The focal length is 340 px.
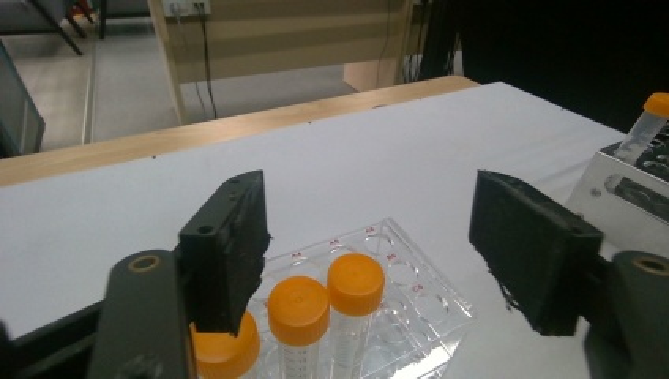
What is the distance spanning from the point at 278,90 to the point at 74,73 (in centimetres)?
153.4

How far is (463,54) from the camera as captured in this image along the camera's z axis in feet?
4.969

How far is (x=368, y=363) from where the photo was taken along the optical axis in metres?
0.153

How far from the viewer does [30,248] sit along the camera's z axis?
0.278 m

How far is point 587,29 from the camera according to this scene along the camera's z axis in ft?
3.282

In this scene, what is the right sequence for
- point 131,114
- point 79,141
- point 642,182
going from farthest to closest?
point 131,114 → point 79,141 → point 642,182

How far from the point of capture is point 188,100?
1.630m

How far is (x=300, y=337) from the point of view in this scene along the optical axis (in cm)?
11.0

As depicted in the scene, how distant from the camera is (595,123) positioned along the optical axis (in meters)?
0.515

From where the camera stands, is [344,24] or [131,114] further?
[131,114]

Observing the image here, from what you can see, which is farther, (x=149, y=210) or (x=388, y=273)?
(x=149, y=210)

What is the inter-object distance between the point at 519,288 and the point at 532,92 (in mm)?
1380

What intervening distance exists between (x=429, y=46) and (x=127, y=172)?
1.451 meters

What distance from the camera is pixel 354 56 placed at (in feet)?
5.647

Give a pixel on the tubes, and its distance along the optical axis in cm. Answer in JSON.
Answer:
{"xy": [297, 305], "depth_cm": 11.2}

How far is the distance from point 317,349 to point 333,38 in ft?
5.565

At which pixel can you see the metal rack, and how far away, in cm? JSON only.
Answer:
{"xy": [631, 190], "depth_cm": 28.7}

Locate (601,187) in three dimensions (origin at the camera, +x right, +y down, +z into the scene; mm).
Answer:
(241, -2, 306)

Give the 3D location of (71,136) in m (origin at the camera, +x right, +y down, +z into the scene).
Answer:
(-1.357, -0.274, 1.756)
